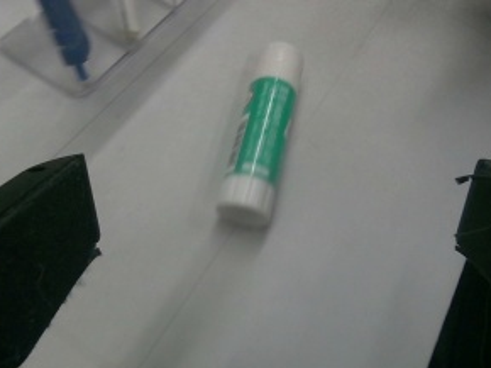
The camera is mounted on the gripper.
> Distance of the glue stick from the lens?
A: 0.17 m B: 0.08 m
A
> The glue stick less wide than 0.05 m?
A: Yes B: No
A
